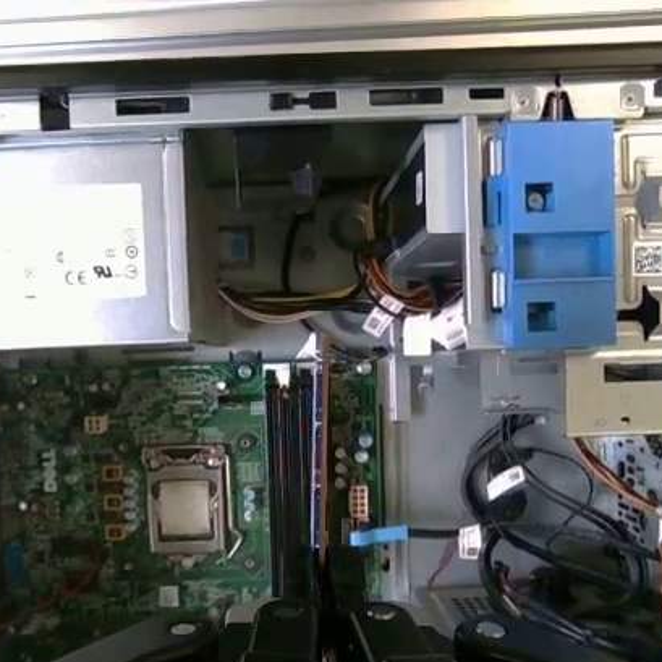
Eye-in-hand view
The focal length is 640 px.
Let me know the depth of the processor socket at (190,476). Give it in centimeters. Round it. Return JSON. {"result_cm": 39}
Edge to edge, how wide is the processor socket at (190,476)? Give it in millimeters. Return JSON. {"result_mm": 50}
